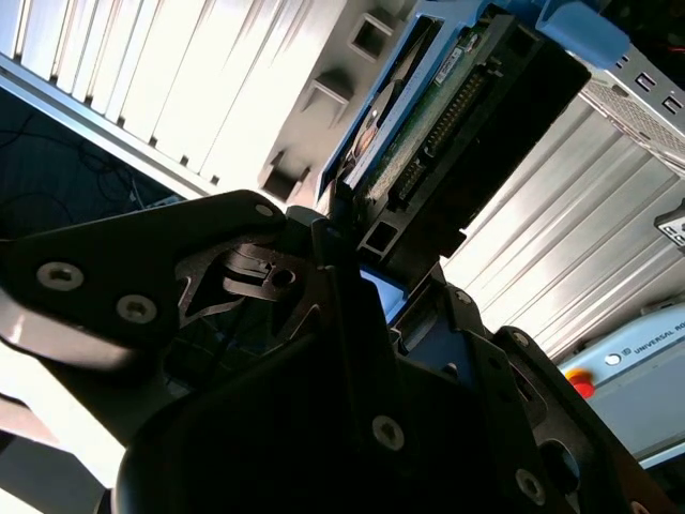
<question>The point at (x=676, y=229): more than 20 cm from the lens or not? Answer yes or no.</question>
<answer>Yes.</answer>
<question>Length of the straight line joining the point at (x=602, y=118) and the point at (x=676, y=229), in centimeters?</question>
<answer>~14.2 cm.</answer>
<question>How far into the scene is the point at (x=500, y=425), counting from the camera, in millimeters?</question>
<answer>~82 mm.</answer>
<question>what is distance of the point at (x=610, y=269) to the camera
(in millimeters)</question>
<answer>~488 mm.</answer>
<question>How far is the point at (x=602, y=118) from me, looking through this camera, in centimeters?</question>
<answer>~41.0 cm.</answer>
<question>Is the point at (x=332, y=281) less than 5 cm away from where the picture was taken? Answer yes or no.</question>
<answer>No.</answer>
